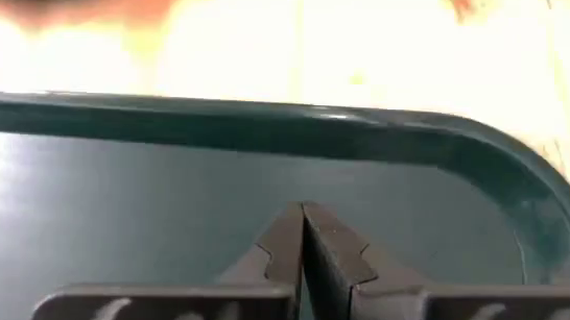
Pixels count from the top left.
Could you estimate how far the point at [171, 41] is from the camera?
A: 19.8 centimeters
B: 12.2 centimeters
A
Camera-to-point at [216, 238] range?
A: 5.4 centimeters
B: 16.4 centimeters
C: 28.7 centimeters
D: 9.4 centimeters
B
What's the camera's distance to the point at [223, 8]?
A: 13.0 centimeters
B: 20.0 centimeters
B
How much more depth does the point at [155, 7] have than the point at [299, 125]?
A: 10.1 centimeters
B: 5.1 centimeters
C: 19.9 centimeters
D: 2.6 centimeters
B
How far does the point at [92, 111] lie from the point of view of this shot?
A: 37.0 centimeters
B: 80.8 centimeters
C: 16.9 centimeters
C
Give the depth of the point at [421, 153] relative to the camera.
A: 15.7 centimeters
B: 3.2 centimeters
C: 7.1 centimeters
A
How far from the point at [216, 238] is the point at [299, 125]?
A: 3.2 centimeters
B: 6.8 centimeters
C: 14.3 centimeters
B
